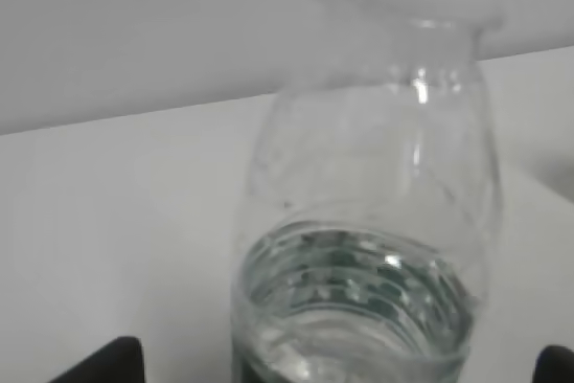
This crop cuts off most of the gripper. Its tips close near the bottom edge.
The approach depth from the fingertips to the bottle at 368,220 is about 0.184 m.
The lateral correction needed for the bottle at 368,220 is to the right.
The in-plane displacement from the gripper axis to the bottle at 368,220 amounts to 0.017 m to the right and 0.032 m down.
